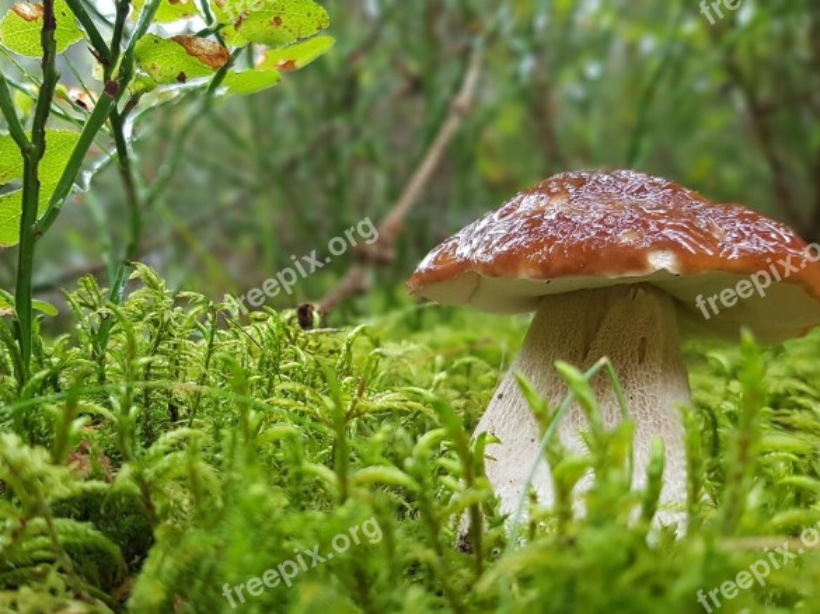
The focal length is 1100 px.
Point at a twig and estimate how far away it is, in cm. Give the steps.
Location: (408, 195)
Endpoints: (327, 313), (481, 55)
Apparent span = sqrt((481 - 327)**2 + (313 - 55)**2) = 300 px
True span ~ 12.4 cm
Distance = focal length * true span / apparent span = 1100 * 12.4 / 300 = 45.5 cm
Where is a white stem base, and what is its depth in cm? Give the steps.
Location: (581, 346)
Endpoints: (502, 509), (670, 299)
Apparent span = sqrt((670 - 502)**2 + (509 - 299)**2) = 269 px
True span ~ 5.5 cm
Distance = focal length * true span / apparent span = 1100 * 5.5 / 269 = 22.5 cm
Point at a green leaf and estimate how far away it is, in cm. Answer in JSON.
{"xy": [6, 171], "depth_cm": 20.0}
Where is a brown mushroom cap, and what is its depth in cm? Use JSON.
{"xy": [634, 251], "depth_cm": 19.2}
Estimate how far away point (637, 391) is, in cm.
22.0
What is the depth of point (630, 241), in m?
0.193
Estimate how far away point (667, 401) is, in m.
0.219
